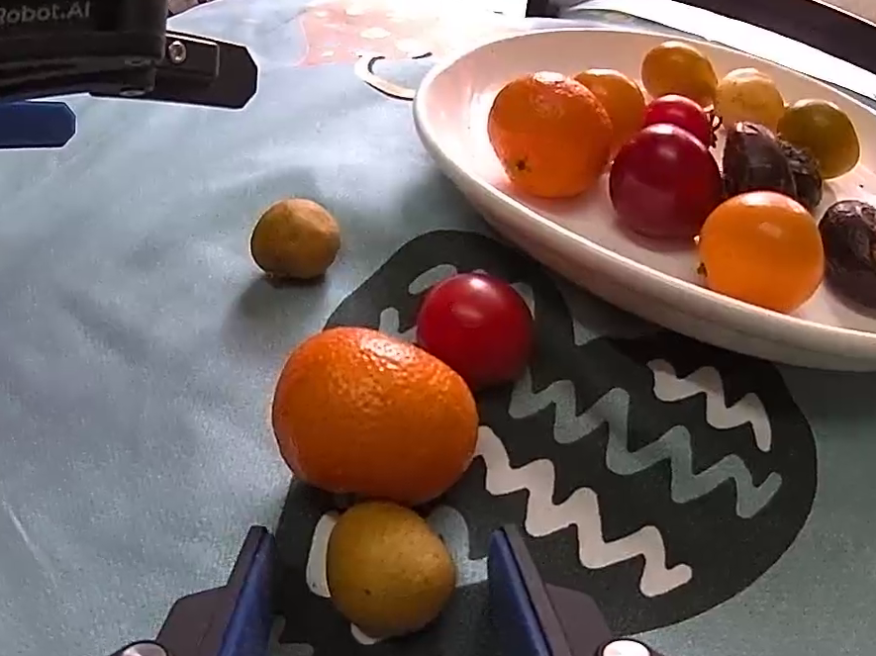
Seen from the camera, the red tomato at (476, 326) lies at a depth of 15.0 centimeters.
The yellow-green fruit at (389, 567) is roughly 2.5 centimeters across.
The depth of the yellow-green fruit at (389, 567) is 11.2 centimeters.
